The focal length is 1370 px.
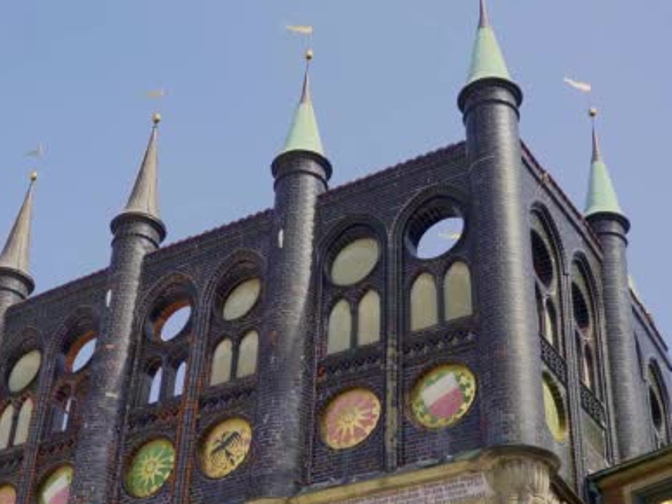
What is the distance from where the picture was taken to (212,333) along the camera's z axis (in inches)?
1255

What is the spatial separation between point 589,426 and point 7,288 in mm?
16186

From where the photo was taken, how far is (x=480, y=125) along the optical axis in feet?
99.2

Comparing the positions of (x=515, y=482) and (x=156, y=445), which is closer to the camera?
(x=515, y=482)

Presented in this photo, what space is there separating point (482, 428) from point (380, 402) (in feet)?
8.60

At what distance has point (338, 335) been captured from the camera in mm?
29786

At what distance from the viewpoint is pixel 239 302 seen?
32.2m

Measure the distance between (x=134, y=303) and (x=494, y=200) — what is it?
9872 mm

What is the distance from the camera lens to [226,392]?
30415mm

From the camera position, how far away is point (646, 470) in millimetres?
27197

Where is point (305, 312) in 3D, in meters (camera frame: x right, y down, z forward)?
(-0.66, 1.33, 30.01)

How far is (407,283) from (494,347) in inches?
134

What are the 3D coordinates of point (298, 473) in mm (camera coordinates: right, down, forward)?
(-753, 4488, 27757)

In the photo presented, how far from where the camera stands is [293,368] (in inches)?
1145

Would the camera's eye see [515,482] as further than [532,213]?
No

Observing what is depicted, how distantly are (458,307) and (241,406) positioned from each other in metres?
5.31

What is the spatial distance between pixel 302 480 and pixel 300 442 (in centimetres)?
84

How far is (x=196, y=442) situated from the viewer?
3011 cm

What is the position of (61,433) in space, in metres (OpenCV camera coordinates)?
(-6.59, 4.37, 32.74)

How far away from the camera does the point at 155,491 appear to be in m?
30.0

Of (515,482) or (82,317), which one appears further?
(82,317)
